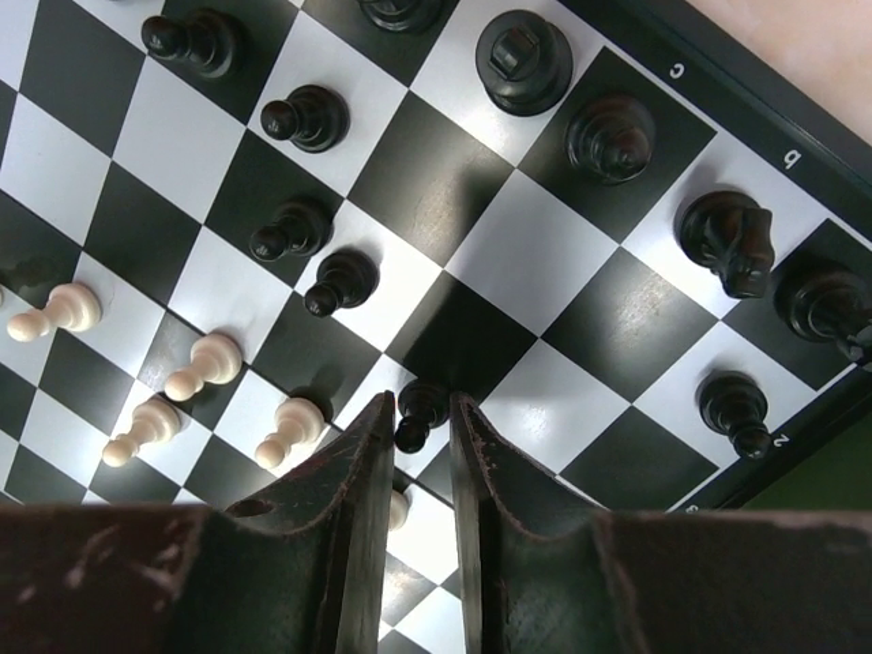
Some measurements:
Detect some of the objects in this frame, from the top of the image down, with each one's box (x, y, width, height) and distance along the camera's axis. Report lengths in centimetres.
- chessboard: [0, 0, 872, 654], 13.7 cm
- white chess pawn: [7, 283, 95, 59], 16.4 cm
- white chess pawn: [165, 334, 78, 68], 15.9 cm
- white chess pawn: [255, 398, 69, 71], 16.1 cm
- white chess pawn: [102, 398, 78, 69], 17.5 cm

